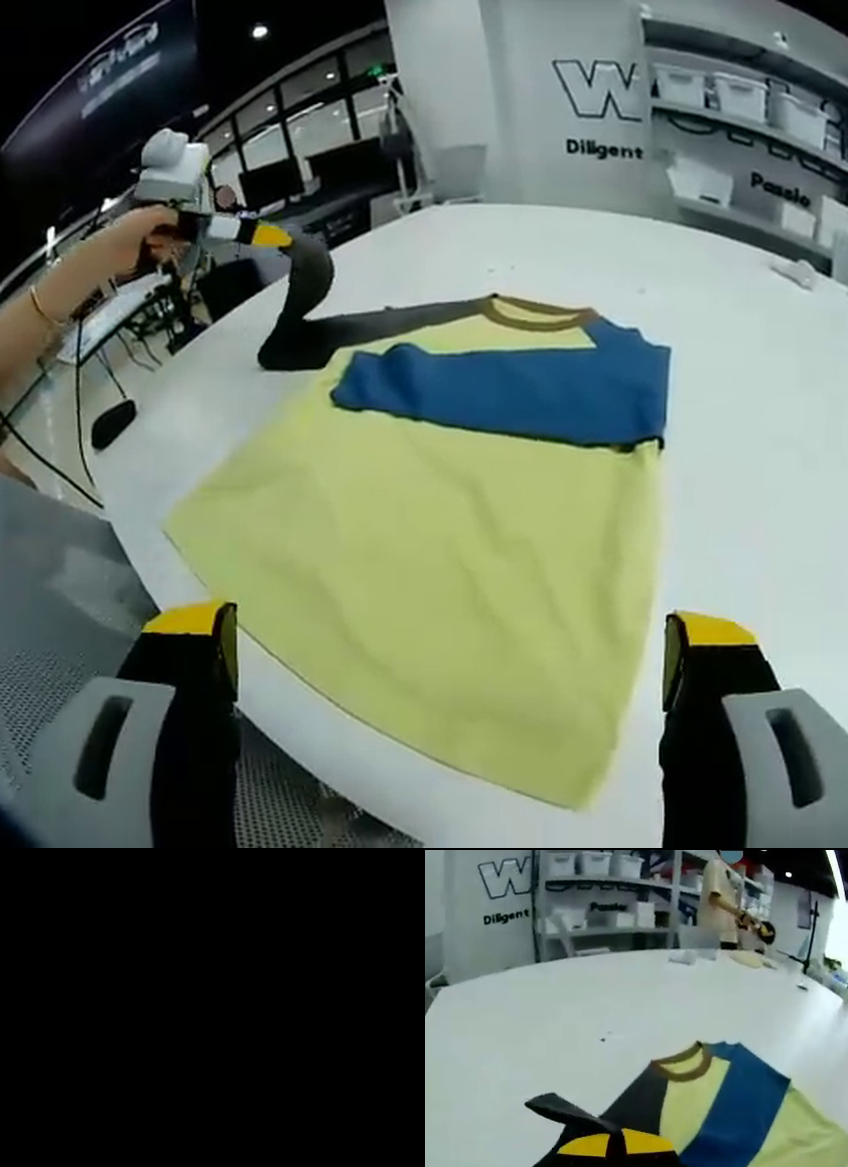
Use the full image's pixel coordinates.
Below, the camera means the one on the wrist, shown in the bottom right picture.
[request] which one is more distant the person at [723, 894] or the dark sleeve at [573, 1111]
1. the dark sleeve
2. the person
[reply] 2
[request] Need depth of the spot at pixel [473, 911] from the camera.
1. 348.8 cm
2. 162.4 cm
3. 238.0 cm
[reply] 2
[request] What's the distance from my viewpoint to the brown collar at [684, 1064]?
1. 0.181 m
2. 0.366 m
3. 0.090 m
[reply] 2
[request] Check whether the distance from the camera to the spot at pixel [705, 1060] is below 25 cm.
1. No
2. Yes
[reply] 1
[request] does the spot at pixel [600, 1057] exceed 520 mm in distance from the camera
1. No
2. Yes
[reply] 1
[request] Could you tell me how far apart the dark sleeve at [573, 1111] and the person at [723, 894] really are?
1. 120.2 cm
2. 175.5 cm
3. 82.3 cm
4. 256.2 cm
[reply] 2
